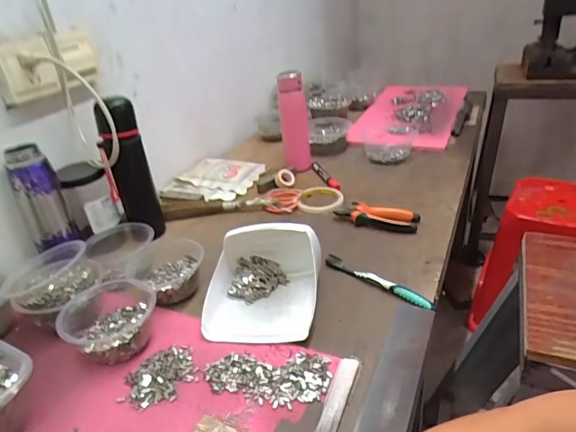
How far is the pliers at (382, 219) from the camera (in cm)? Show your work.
Edges: (333, 211), (418, 223)
Physical size parallel to the image plane ~ 15.9 cm
Size in the image = sqrt((418 - 333)**2 + (223 - 211)**2) = 86 px
Focal length ~ 430 px
Distance = focal length * physical size / size in the image = 430 * 15.9 / 86 = 79.5 cm
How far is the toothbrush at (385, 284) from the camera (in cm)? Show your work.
Edges: (326, 258), (436, 308)
Physical size parallel to the image plane ~ 17.9 cm
Size in the image = sqrt((436 - 326)**2 + (308 - 258)**2) = 121 px
Distance = focal length * physical size / size in the image = 430 * 17.9 / 121 = 63.6 cm
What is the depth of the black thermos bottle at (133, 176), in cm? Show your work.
Edges: (115, 95), (156, 239)
Physical size parallel to the image plane ~ 26.2 cm
Size in the image = sqrt((156 - 115)**2 + (239 - 95)**2) = 150 px
Distance = focal length * physical size / size in the image = 430 * 26.2 / 150 = 75.1 cm
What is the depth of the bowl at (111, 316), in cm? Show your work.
Edges: (55, 323), (150, 323)
Physical size parallel to the image plane ~ 12.5 cm
Size in the image = 150 - 55 = 95 px
Distance = focal length * physical size / size in the image = 430 * 12.5 / 95 = 56.6 cm
